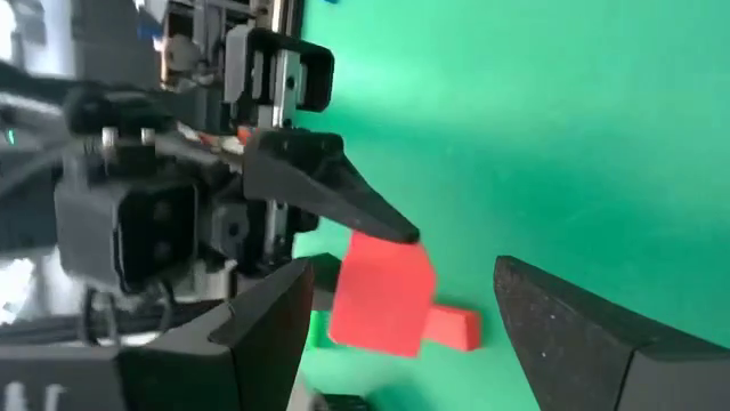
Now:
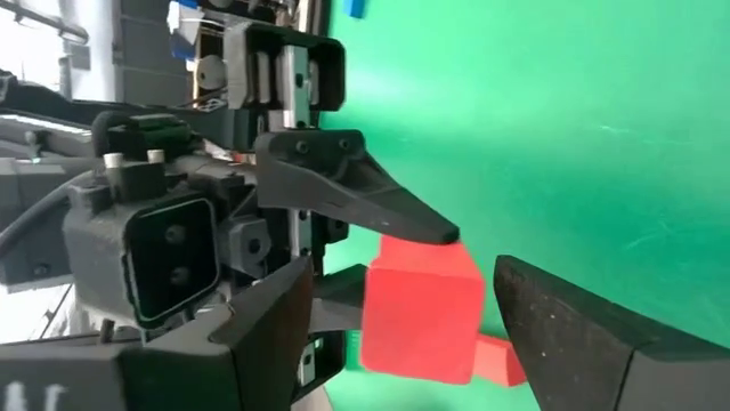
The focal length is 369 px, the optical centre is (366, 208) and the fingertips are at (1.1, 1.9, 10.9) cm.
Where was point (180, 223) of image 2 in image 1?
[168, 202]
